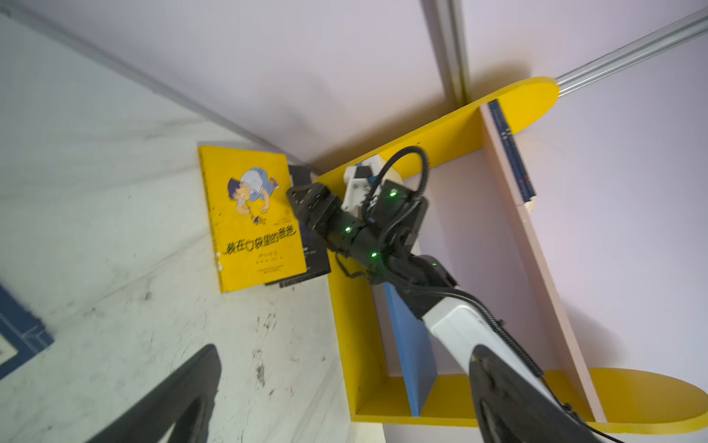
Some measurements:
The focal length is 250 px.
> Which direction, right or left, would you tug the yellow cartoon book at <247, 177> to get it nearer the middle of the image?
right
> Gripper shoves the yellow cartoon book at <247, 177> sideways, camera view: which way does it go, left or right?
left
